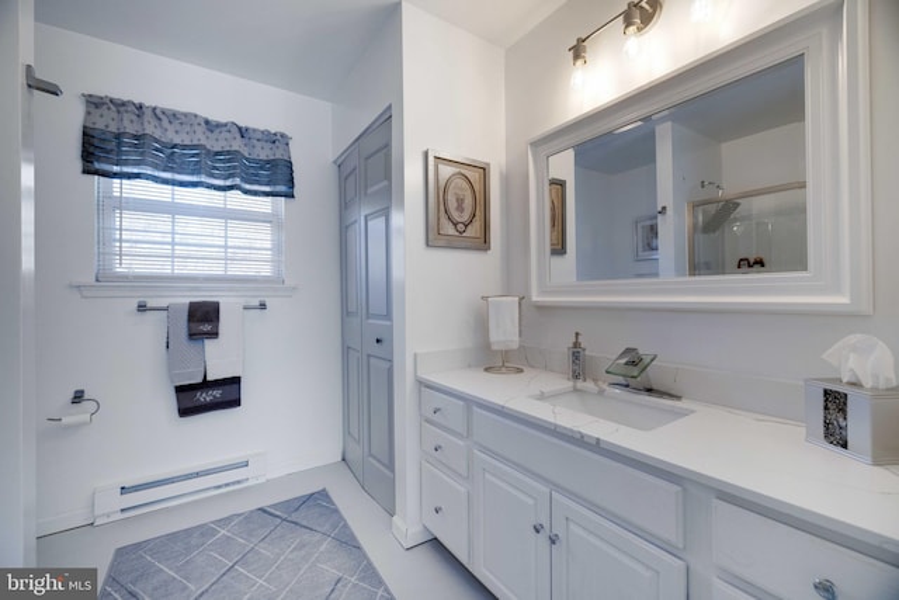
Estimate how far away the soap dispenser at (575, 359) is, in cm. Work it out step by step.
Edges: (576, 331), (577, 381)
Actual span ≈ 21.3 cm
Apparent span = √((577 - 576)² + (381 - 331)²) = 50 px
Focal length ≈ 370 px
Distance = focal length · actual span / apparent span = 370 · 21.3 / 50 = 157.6 cm
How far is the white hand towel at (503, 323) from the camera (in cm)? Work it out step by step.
Edges: (503, 296), (503, 350)
Actual span ≈ 26.0 cm
Apparent span = 350 - 296 = 54 px
Distance = focal length · actual span / apparent span = 370 · 26.0 / 54 = 178.1 cm
